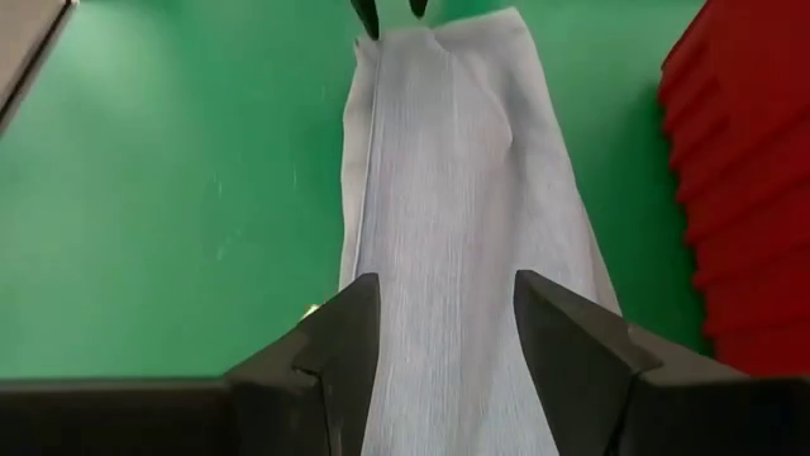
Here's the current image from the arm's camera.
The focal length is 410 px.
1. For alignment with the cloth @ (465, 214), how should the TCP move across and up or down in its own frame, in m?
right by 0.028; down by 0.032
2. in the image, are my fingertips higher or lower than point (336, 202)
lower
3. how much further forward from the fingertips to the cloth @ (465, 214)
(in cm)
16.7
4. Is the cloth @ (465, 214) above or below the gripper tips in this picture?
above
